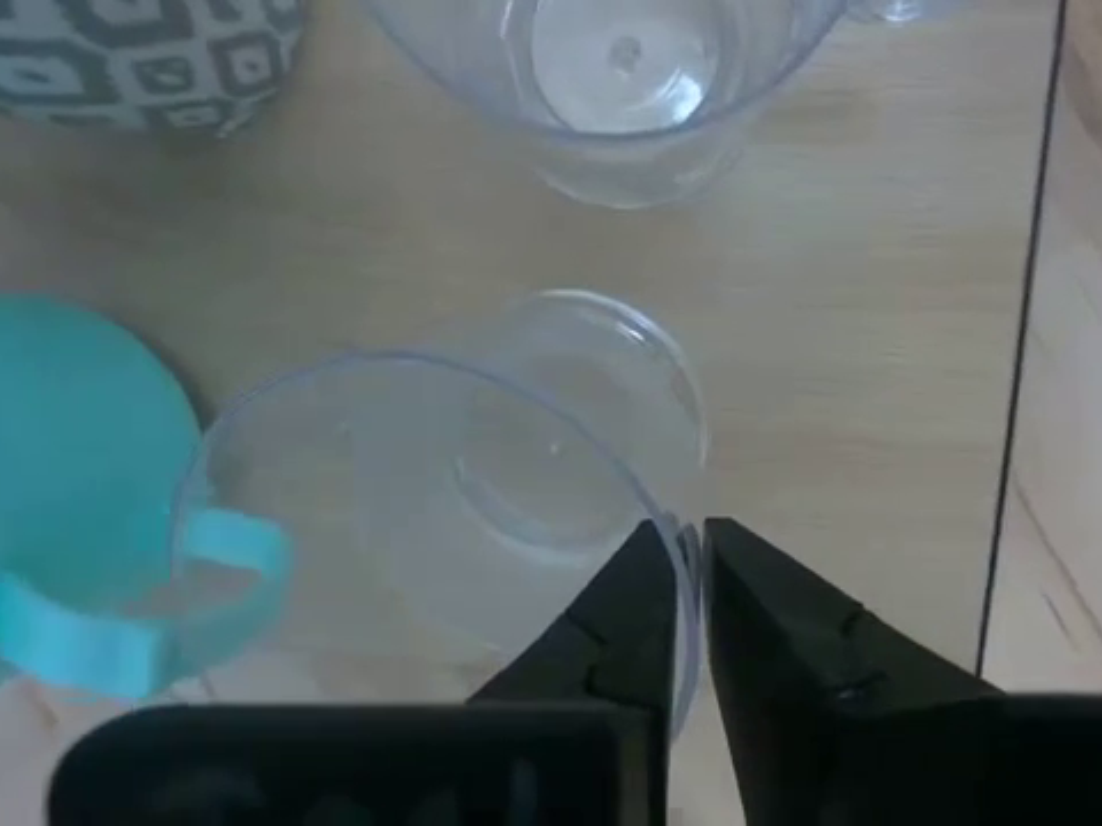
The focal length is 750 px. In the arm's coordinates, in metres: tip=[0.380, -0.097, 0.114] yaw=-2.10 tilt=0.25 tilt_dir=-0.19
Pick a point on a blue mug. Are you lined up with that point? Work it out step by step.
Blue mug: at (37, 425)
Going straight down, the gripper lands at: (682, 451)
Gap right in the image: about -0.120 m
Gap up in the image: about 0.012 m
Image right, in the arm's axes = (cos(yaw), sin(yaw)) = (cos(-2.10), sin(-2.10)) = (-0.505, -0.863)
Image up, in the arm's axes = (-sin(yaw), cos(yaw)) = (0.863, -0.505)
Move = gap right * image right + gap up * image up = -0.120 * (-0.505, -0.863) + 0.012 * (0.863, -0.505) = (0.071, 0.098) m
Target = tip + move = (0.380, -0.097) + (0.071, 0.098) = (0.451, 0.001) m
Distance to move = sqrt(0.071^2 + 0.098^2) = 0.121 m
Lined up (within 0.02 m)? 0.121 >= 0.02, so no
